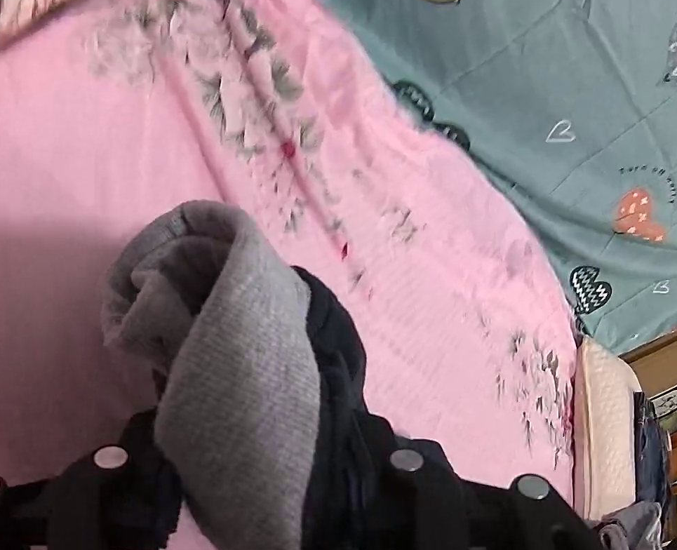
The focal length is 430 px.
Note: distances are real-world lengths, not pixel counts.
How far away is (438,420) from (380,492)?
312 mm

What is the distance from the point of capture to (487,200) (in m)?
0.608

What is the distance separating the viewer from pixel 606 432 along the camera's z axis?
712mm

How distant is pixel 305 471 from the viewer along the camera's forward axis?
0.082 metres

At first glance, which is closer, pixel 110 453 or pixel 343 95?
pixel 110 453

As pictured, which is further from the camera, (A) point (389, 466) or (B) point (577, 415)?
(B) point (577, 415)

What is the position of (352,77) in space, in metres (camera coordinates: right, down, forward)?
(0.020, -0.195, 0.398)

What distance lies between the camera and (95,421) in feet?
0.523

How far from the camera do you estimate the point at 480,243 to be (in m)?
0.532

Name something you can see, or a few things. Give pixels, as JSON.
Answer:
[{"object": "grey ribbed band", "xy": [249, 384]}]

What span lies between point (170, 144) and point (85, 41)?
9.6 centimetres

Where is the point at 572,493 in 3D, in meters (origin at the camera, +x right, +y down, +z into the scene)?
(0.488, 0.423, 0.689)

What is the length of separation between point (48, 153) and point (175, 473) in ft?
0.630

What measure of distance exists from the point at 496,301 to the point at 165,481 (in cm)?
51.8

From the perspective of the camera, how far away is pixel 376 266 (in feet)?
1.204

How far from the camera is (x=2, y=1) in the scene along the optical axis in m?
0.134

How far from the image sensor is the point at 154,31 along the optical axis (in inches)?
10.21

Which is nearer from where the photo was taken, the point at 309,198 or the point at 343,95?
the point at 309,198
